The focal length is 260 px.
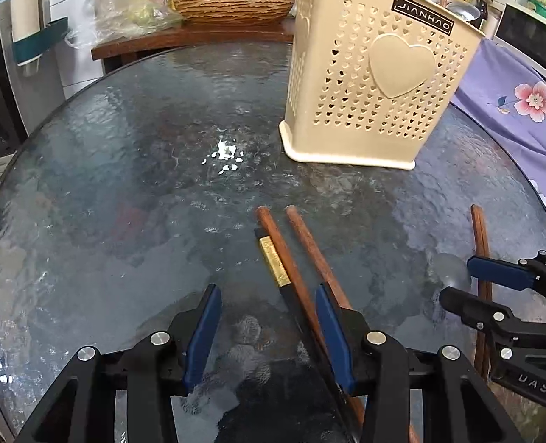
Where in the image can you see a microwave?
(537, 38)

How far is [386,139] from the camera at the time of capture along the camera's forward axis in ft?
0.651

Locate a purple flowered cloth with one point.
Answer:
(525, 106)

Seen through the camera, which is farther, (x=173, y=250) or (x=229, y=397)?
(x=173, y=250)

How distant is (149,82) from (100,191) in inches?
8.36

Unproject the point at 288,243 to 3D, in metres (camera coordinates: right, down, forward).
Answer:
(0.010, 0.014, 0.162)

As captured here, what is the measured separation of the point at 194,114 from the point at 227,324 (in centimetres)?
20.9

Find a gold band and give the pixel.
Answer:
(275, 265)

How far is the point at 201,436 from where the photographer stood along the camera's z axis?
0.089 m

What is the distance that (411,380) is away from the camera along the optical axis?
0.203 feet

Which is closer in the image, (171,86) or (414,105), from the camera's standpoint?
(414,105)

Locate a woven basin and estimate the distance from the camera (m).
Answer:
[234, 0], 0.476 m

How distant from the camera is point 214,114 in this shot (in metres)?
0.247

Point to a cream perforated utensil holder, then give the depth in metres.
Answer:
[371, 76], 0.151 metres

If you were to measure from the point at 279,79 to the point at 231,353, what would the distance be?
336mm

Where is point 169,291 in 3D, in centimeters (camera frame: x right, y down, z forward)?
(-5.7, 3.9, 13.3)

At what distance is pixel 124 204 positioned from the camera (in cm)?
16.5

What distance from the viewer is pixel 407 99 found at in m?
0.166

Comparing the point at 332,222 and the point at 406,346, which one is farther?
the point at 332,222

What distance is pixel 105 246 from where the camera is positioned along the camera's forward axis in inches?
5.64

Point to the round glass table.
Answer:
(122, 173)

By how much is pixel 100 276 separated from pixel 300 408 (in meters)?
0.135

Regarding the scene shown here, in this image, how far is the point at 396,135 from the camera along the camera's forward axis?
0.196 meters
